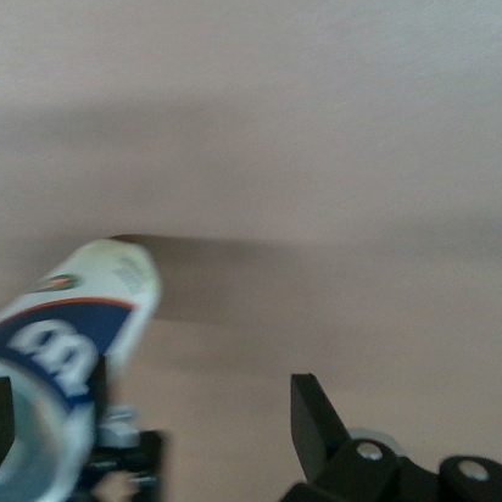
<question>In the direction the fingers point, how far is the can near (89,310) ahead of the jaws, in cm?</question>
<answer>9</answer>
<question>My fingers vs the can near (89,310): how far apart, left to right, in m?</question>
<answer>left: 0.04</answer>
